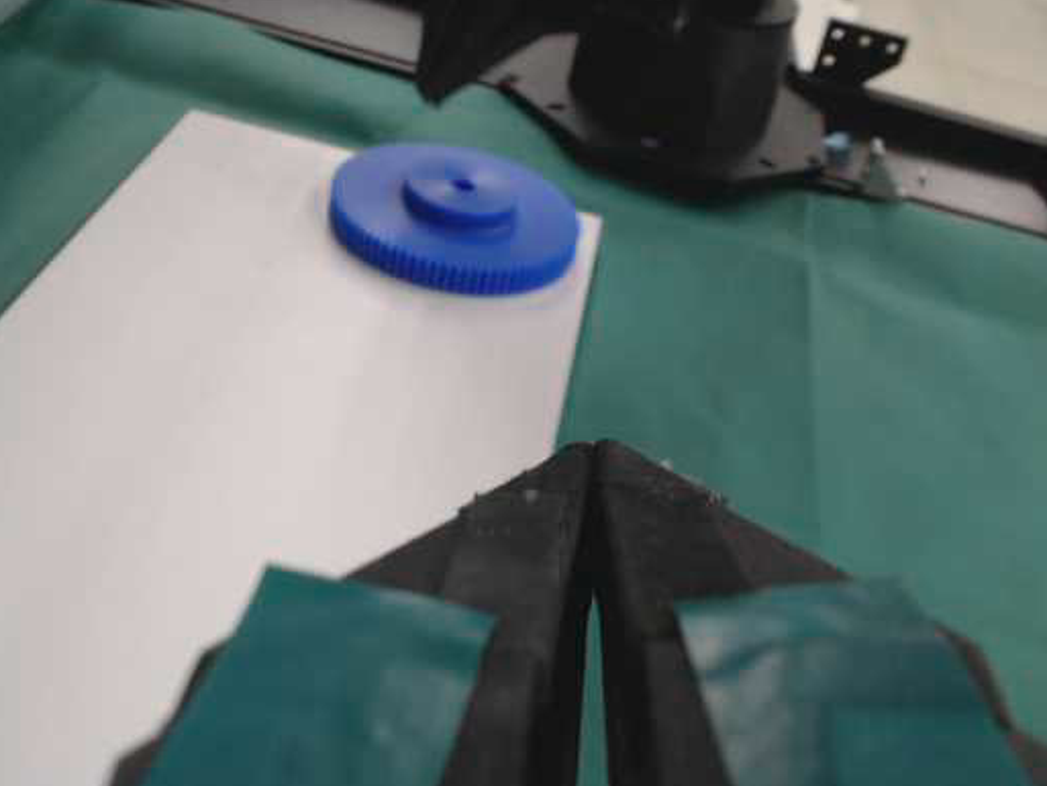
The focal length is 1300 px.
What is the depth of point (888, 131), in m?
0.870
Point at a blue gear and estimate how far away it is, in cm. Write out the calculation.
Location: (445, 217)
Edges: (331, 191), (574, 245)
Apparent size = sqrt((574 - 331)^2 + (245 - 191)^2) = 249 px
Actual size: about 11.5 cm
Distance = focal length * actual size / apparent size = 1300 * 11.5 / 249 = 60.0 cm
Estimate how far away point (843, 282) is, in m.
0.675
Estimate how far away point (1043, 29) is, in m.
3.498
